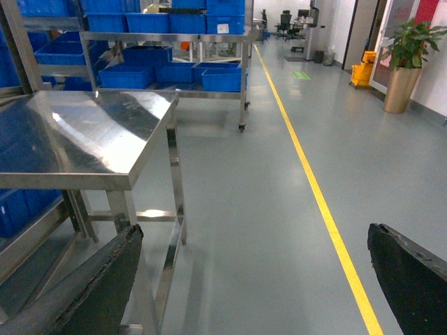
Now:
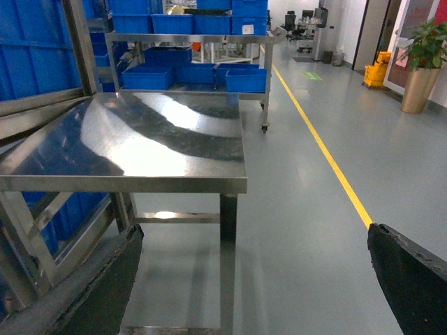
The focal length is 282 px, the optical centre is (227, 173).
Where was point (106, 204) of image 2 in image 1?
[58, 202]
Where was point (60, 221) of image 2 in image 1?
[1, 218]
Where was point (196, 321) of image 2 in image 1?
[138, 318]
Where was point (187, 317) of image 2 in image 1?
[130, 314]
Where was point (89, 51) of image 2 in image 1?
[26, 49]
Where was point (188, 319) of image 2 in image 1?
[130, 316]
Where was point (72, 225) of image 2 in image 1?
[16, 222]
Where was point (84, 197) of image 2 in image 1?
[32, 195]
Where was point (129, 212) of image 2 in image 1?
[82, 210]
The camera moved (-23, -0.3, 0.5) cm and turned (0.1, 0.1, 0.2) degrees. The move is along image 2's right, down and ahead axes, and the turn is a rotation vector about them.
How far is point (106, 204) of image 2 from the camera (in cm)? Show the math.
Same point in image 1: (58, 202)
Lens distortion: small
Corrected for the turn = (58, 202) rotated by (-0.1, -0.1, -0.2) degrees = (57, 203)
Shift in x = 57 - 106 = -49 px
Pixels from centre = 57 - 227 = -170 px
Depth = (focal length × move right - pixels from centre × move ahead) / shift = (282 × (-23) - (-170) × 0.5) / (-49) = (-6486 - (-85)) / (-49) = -6401 / (-49) = 130.6 cm
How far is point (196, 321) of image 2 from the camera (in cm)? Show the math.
Same point in image 1: (138, 318)
Lens distortion: small
Corrected for the turn = (138, 318) rotated by (-0.1, -0.1, -0.2) degrees = (138, 319)
Shift in x = 138 - 196 = -58 px
Pixels from centre = 138 - 227 = -89 px
Depth = (focal length × move right - pixels from centre × move ahead) / shift = (282 × (-23) - (-89) × 0.5) / (-58) = (-6486 - (-44.5)) / (-58) = -6441.5 / (-58) = 111.1 cm
